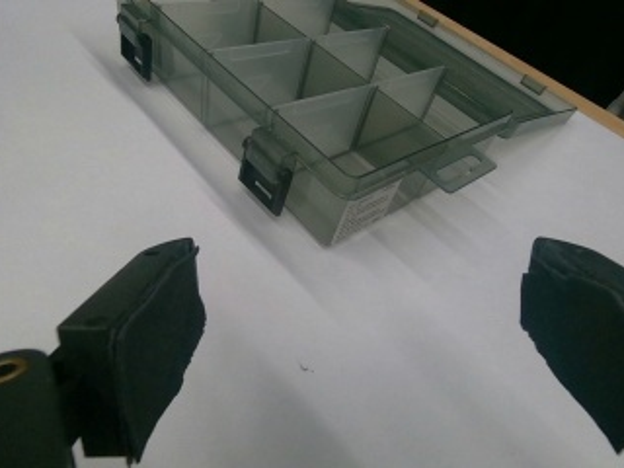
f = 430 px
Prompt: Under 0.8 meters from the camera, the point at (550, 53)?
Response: nope

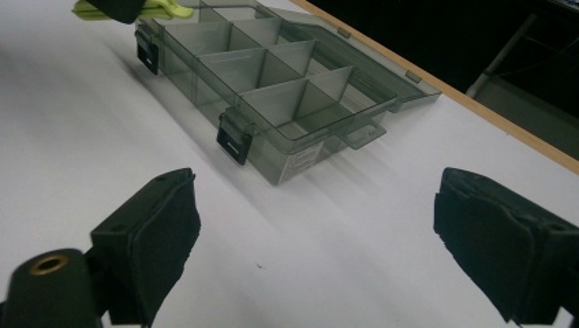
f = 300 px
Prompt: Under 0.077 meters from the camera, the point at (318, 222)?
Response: nope

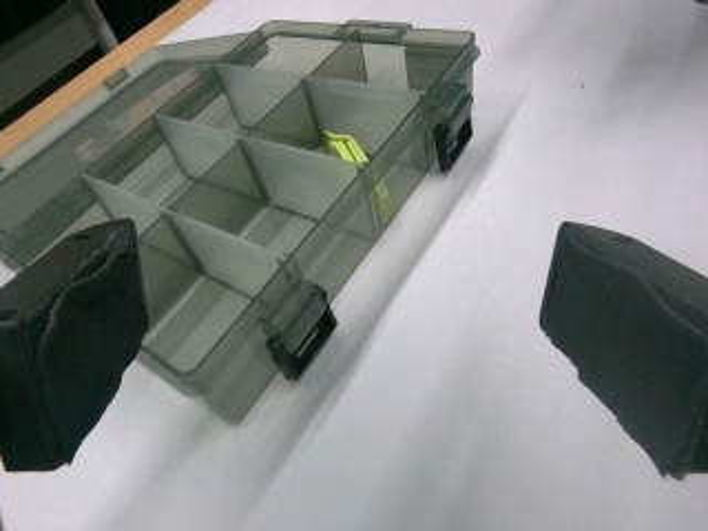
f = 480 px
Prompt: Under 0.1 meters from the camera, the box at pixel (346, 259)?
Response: nope

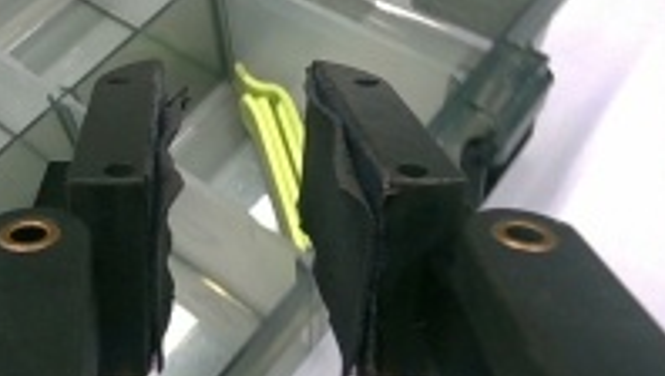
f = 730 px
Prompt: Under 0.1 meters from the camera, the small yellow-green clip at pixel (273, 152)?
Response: nope

